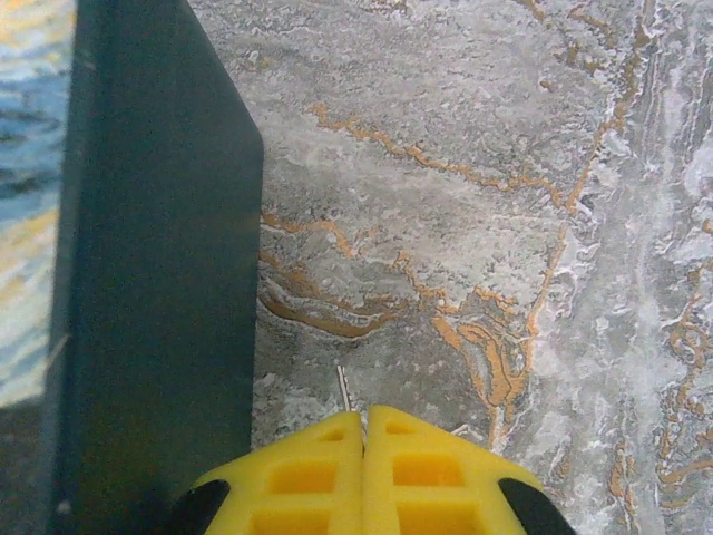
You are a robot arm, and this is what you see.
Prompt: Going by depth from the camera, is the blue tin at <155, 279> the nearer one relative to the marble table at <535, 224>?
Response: Yes.

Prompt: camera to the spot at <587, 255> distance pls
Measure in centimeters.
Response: About 11.2 centimeters.

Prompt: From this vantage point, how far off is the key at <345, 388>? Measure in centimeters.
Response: About 11.0 centimeters.

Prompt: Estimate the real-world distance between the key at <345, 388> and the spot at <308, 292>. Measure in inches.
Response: About 1.0 inches.

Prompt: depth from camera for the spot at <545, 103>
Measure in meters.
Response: About 0.116 meters.

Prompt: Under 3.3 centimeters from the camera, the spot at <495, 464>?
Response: No.

